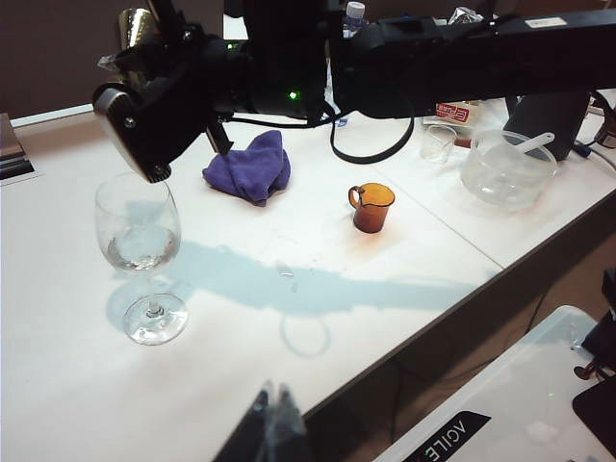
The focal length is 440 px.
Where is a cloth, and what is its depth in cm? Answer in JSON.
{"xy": [250, 166], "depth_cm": 73.6}
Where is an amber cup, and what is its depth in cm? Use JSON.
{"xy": [373, 207], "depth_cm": 66.8}
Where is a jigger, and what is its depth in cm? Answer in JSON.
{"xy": [136, 29], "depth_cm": 35.6}
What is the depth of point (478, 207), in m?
0.802
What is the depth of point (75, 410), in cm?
45.9
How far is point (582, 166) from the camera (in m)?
0.954
